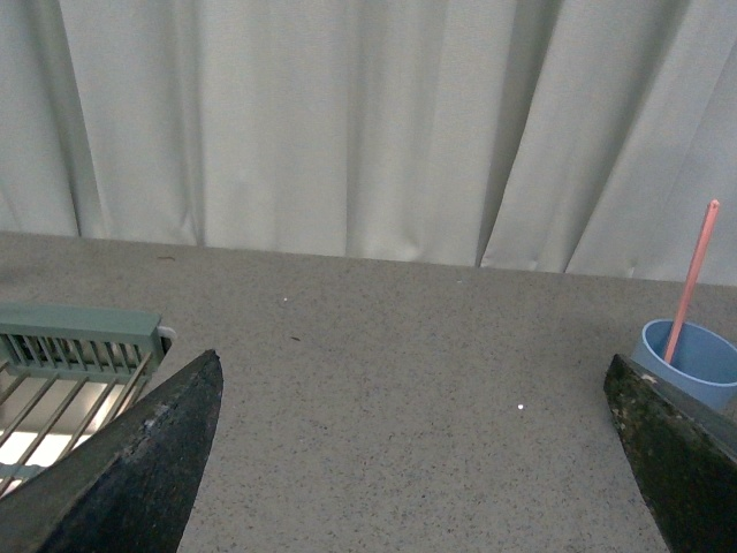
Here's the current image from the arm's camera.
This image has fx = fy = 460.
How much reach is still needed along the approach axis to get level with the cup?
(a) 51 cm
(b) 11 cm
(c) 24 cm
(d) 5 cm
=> c
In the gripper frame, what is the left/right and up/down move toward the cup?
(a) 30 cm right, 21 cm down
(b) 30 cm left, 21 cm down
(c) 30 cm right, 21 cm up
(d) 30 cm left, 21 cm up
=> a
